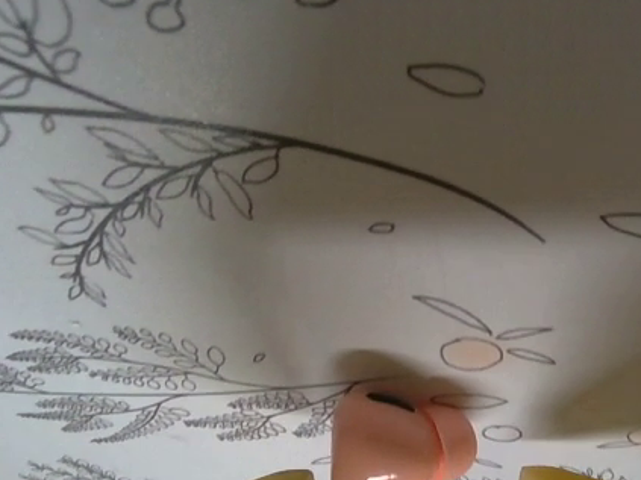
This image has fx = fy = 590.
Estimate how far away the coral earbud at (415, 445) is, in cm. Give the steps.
Actual size ~ 2.1 cm
Opposite edges: (332, 445), (476, 445)
Size in pixels = 476 - 332 = 144 px
Distance from the camera = focal length * actual size / size in pixels = 590 * 2.1 / 144 = 8.6 cm
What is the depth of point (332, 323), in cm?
8.0
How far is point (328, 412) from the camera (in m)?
0.099
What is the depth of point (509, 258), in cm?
6.8
